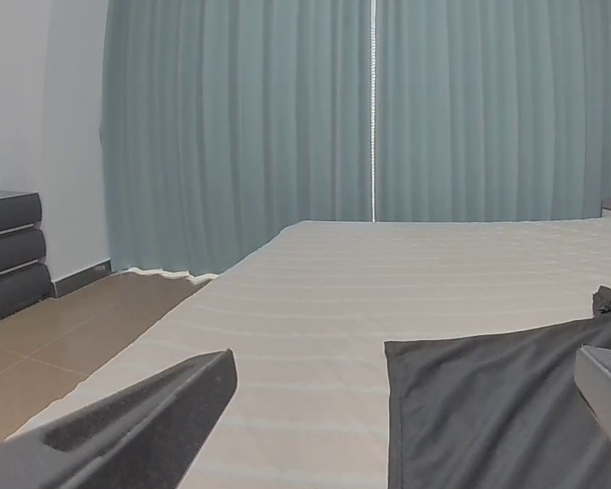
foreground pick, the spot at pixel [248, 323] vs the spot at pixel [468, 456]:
spot at pixel [468, 456]
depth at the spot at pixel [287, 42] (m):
1.80
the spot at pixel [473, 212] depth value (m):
1.82
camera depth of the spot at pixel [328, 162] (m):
1.91
